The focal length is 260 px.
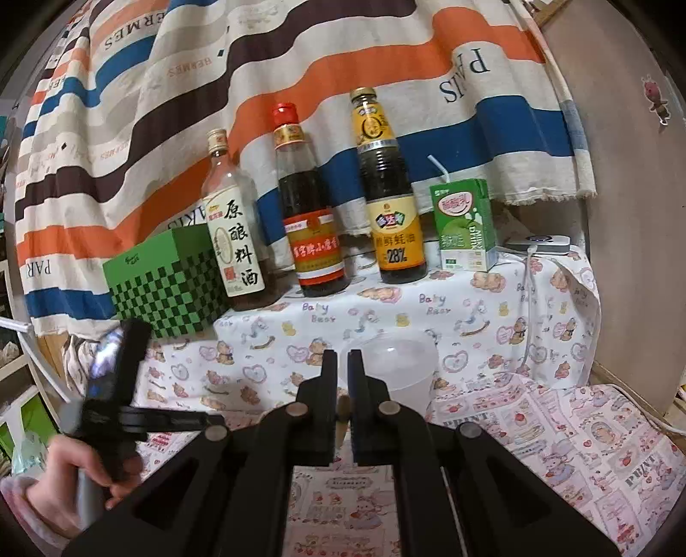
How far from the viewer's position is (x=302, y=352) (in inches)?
12.25

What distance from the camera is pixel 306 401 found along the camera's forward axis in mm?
84

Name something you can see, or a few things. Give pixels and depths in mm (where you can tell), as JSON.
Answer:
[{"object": "translucent plastic cup", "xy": [403, 369], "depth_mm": 207}, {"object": "green drink carton", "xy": [463, 223], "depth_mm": 274}, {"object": "brown wall", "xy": [635, 257]}, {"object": "green checkered box", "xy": [167, 283], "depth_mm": 274}]

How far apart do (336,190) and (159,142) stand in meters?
0.296

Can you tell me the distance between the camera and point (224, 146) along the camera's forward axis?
0.955ft

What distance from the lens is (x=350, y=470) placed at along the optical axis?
0.215 meters

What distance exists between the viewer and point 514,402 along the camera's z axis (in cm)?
23.6

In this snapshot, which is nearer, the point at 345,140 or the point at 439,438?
the point at 439,438

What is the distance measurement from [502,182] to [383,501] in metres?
0.335

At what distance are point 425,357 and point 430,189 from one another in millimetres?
197

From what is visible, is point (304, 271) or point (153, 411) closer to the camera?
point (153, 411)

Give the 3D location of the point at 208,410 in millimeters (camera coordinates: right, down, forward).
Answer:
(-215, 197, 354)

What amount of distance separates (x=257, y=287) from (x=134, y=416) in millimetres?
224

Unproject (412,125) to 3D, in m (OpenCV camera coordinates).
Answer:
(0.092, -0.213, 0.284)

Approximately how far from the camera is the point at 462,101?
0.252 metres

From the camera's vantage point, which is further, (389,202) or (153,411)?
(389,202)

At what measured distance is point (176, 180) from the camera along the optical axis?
34.1cm

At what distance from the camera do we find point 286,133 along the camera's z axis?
0.278 metres
